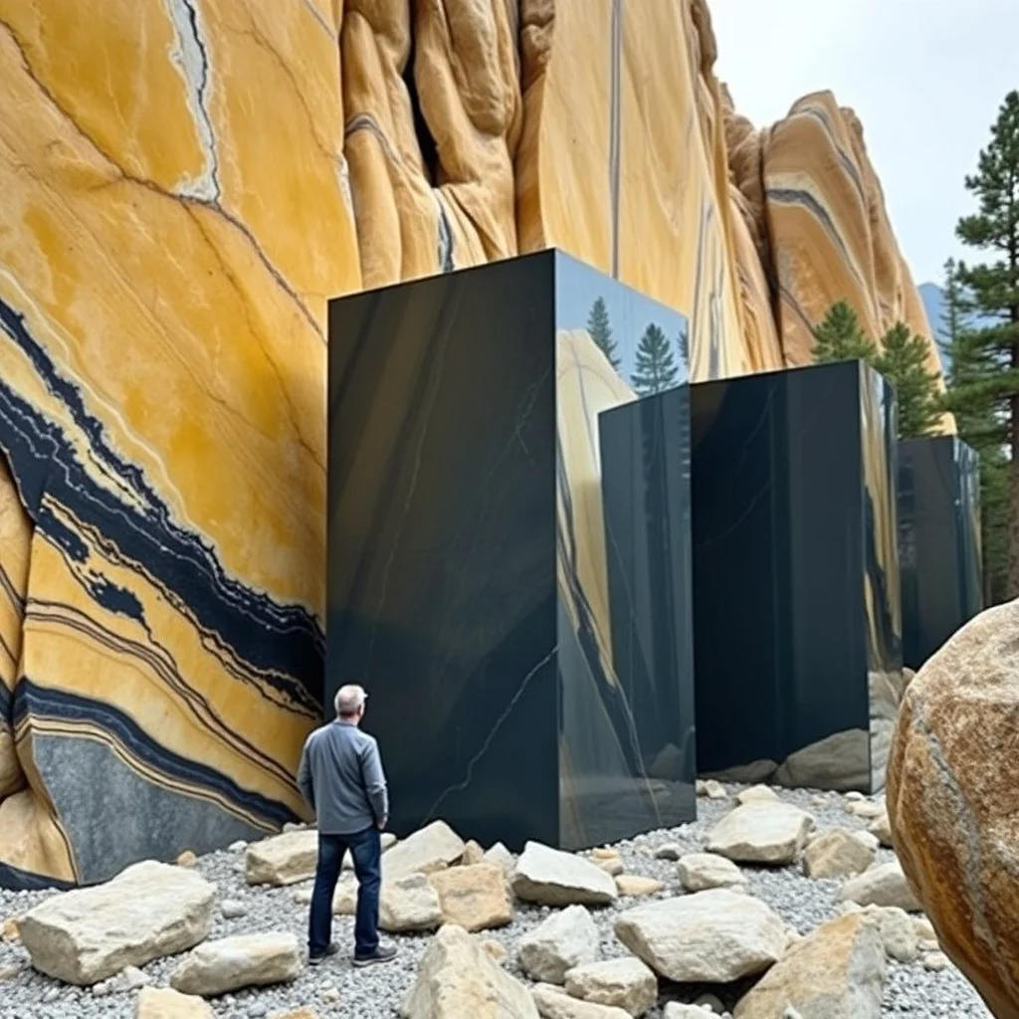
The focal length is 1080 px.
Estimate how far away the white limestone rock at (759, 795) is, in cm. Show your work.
Endpoints: (735, 798), (776, 793)
Physical size ≈ 28.9 cm
Size in the image = sqrt((776 - 735)^2 + (798 - 793)^2) = 41 px
Depth = focal length * physical size / size in the image = 1080 * 28.9 / 41 = 761.3 cm
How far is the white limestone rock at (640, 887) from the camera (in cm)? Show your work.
Endpoints: (615, 883), (664, 890)
Physical size ≈ 23.4 cm
Size in the image = sqrt((664 - 615)^2 + (890 - 883)^2) = 49 px
Depth = focal length * physical size / size in the image = 1080 * 23.4 / 49 = 515.8 cm
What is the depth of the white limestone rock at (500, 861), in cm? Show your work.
Endpoints: (482, 853), (513, 873)
Physical size ≈ 19.3 cm
Size in the image = sqrt((513 - 482)^2 + (873 - 853)^2) = 37 px
Depth = focal length * physical size / size in the image = 1080 * 19.3 / 37 = 563.4 cm
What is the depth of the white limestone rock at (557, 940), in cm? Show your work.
Endpoints: (522, 971), (594, 922)
Physical size ≈ 32.6 cm
Size in the image = sqrt((594 - 522)^2 + (971 - 922)^2) = 87 px
Depth = focal length * physical size / size in the image = 1080 * 32.6 / 87 = 404.7 cm
